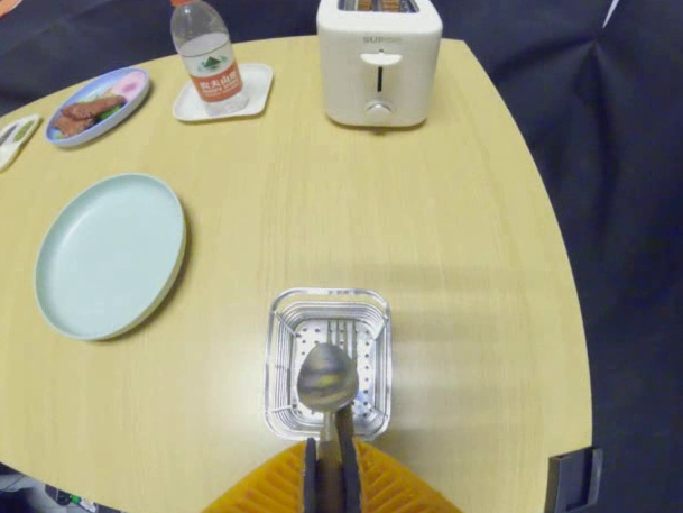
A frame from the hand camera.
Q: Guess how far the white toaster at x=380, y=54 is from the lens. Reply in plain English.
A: The range from the camera to the white toaster at x=380, y=54 is 300 mm.
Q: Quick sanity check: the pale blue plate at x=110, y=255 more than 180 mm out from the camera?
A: yep
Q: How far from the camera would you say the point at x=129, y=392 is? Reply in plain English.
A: The distance between the lens and the point at x=129, y=392 is 291 mm.
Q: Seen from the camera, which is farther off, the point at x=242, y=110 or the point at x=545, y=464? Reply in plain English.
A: Of the two, the point at x=242, y=110 and the point at x=545, y=464, the farther is the point at x=242, y=110.
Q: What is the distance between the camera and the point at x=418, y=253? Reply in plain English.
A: The point at x=418, y=253 has a depth from the camera of 357 mm.
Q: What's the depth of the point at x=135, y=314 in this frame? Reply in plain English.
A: The point at x=135, y=314 sits 304 mm from the camera.
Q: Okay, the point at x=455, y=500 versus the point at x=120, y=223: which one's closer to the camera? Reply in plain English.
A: Between the point at x=120, y=223 and the point at x=455, y=500, the nearer to the camera turns out to be the point at x=455, y=500.
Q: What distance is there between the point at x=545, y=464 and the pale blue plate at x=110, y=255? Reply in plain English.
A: As the crow flies, the point at x=545, y=464 to the pale blue plate at x=110, y=255 is 534 mm.
